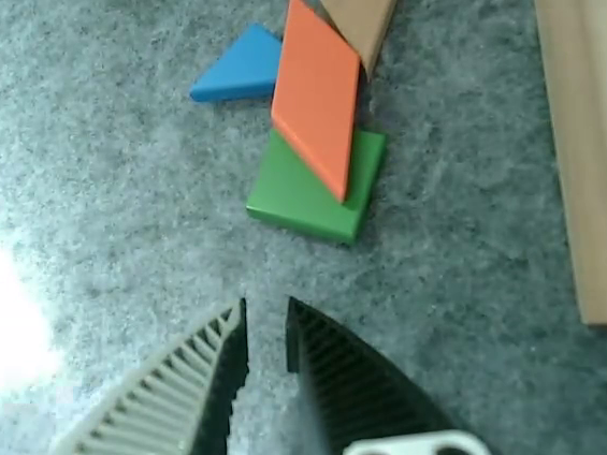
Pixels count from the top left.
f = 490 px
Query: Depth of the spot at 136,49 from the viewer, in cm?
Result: around 15.6 centimetres
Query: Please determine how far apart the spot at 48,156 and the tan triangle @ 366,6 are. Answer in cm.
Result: around 11.1 centimetres
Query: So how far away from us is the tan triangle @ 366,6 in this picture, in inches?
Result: around 6.0 inches
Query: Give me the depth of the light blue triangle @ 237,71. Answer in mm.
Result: around 152 millimetres
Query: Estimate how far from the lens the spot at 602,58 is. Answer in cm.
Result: around 14.4 centimetres
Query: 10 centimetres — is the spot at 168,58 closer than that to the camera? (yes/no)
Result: no
